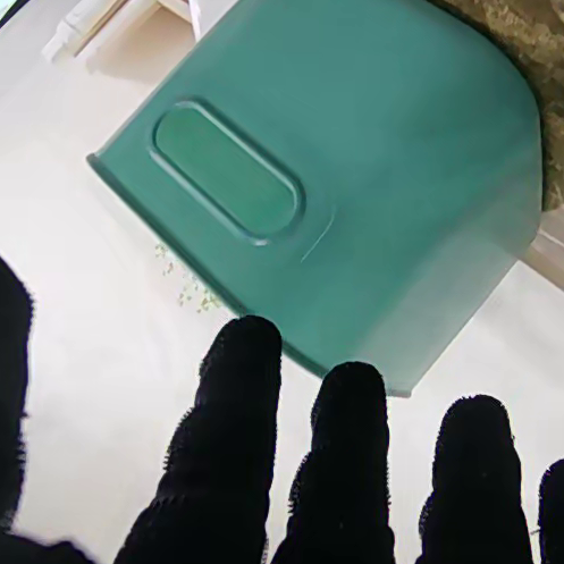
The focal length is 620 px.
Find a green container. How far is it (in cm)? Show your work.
Location: (339, 169)
Edge pixels: (224, 305), (458, 17)
Apparent size = √((458 − 224)² + (305 − 17)²) = 371 px
Actual size ≈ 14.7 cm
Depth = focal length × actual size ÷ apparent size = 620 × 14.7 ÷ 371 = 24.6 cm
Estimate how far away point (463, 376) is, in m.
0.581
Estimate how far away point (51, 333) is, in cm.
83.1
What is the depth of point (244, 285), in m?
0.238
